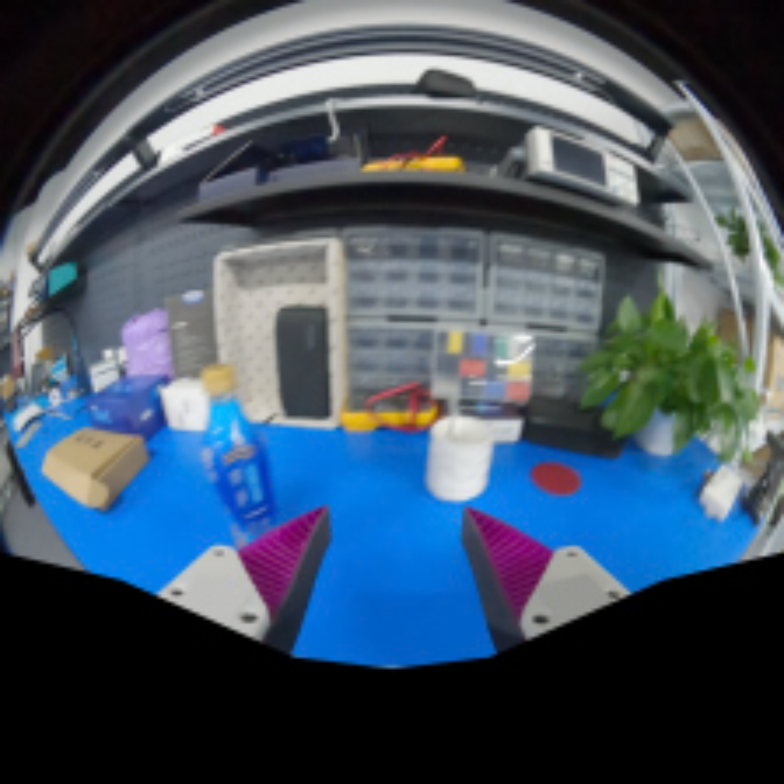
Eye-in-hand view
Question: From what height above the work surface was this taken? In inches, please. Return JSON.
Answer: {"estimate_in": 11.4}

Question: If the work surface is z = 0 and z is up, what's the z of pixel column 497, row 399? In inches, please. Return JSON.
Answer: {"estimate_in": 2.4}

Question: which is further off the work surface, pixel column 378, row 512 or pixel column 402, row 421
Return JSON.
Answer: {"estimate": "pixel column 402, row 421"}

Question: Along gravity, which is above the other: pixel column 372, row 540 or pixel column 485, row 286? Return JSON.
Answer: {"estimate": "pixel column 485, row 286"}

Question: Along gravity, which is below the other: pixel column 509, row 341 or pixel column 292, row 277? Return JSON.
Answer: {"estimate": "pixel column 509, row 341"}

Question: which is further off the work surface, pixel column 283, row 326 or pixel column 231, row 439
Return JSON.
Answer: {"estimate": "pixel column 283, row 326"}

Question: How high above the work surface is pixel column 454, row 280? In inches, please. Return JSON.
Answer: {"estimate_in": 10.8}

